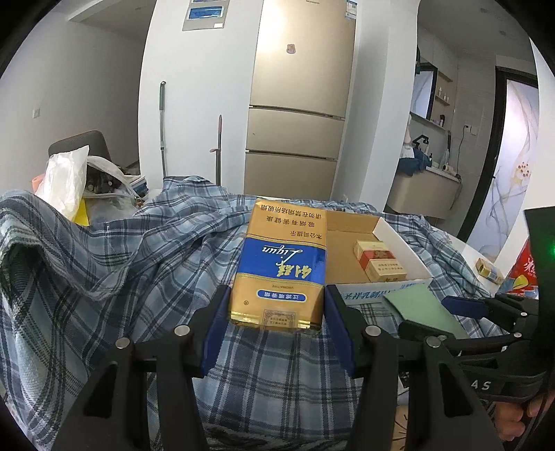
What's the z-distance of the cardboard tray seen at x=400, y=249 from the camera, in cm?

32.1 cm

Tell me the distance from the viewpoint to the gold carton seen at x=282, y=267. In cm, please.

11.9 cm

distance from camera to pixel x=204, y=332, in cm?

7.3 cm

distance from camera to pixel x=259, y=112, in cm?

96.4 cm

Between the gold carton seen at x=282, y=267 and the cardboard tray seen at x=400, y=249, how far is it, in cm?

29.0 cm

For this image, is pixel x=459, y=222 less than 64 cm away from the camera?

no

